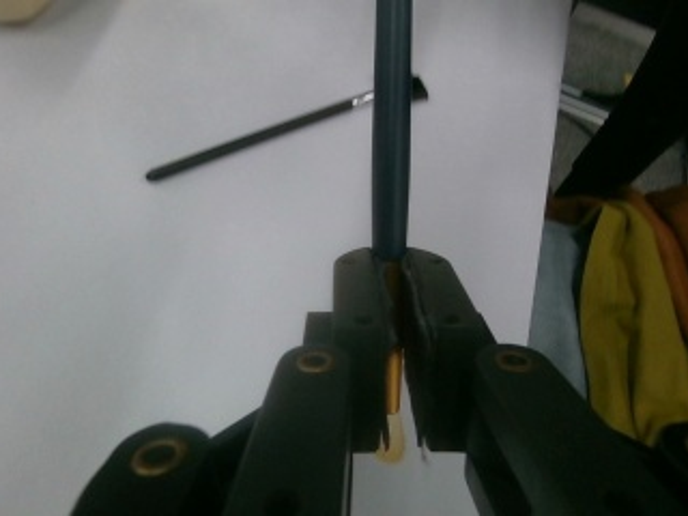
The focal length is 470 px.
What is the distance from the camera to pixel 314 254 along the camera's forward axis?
0.218 metres

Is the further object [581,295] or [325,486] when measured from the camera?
[581,295]

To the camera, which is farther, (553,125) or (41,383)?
(553,125)

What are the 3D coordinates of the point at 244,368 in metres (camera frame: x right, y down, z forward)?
(-0.041, 0.046, 0.192)

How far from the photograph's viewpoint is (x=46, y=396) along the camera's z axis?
172mm

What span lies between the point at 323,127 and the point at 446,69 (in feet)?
0.305

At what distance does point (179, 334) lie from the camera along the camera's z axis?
0.191 meters

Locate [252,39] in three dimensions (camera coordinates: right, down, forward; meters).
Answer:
(-0.050, -0.119, 0.254)

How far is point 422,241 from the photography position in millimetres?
234

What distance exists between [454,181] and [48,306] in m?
0.199

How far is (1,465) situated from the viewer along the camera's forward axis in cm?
16.1

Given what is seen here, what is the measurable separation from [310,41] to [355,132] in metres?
0.062

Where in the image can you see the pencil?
(394, 130)

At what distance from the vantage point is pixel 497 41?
11.87 inches

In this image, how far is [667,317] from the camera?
264mm

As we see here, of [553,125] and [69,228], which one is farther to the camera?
[553,125]

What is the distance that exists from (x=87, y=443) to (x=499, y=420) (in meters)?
0.165

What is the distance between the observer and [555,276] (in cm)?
30.4
